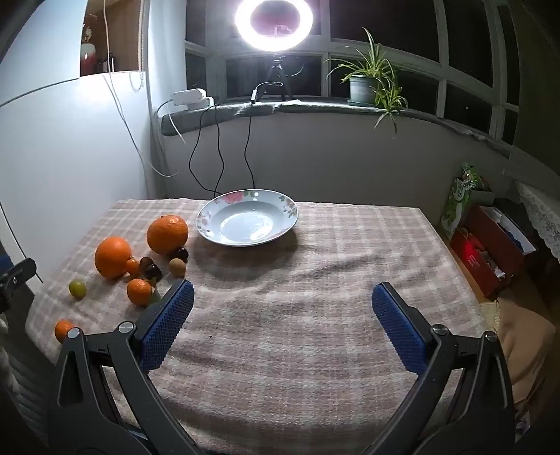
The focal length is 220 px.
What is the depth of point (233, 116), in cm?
62.0
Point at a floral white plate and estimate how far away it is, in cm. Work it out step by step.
Pixel: (247, 217)
Endpoints: (196, 218), (297, 218)
Size in the image = 297 - 196 = 101 px
Actual size ≈ 17.8 cm
Distance from the camera = focal length · actual size / size in the image = 220 · 17.8 / 101 = 38.8 cm
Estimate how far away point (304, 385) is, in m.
0.166
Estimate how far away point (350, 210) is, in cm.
43.9
